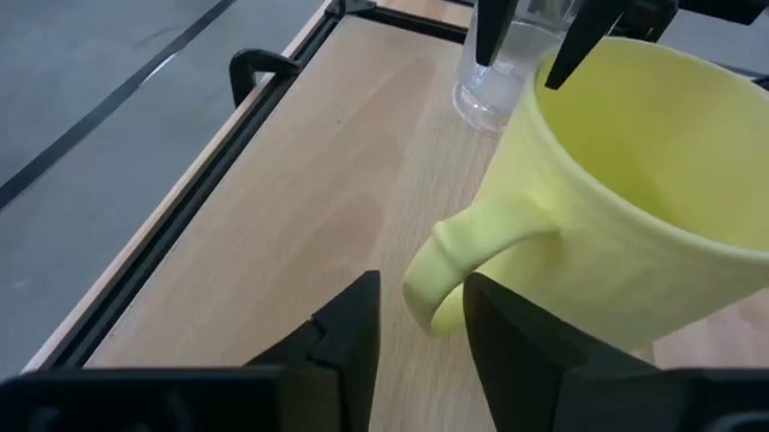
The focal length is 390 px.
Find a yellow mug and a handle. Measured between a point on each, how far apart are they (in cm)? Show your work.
Yellow mug: at (613, 223), depth ≈ 8.7 cm
Handle: at (502, 220), depth ≈ 9.1 cm
Offset across the image ≈ 2.4 cm
Depth offset = 9.1 − 8.7 = 0.4 cm
Straight-line distance = √(offset across the image² + depth offset²) = √(2.4² + 0.4²) = 2.4 cm
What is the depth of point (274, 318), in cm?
14.9
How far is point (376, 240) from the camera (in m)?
0.177
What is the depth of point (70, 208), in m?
1.093
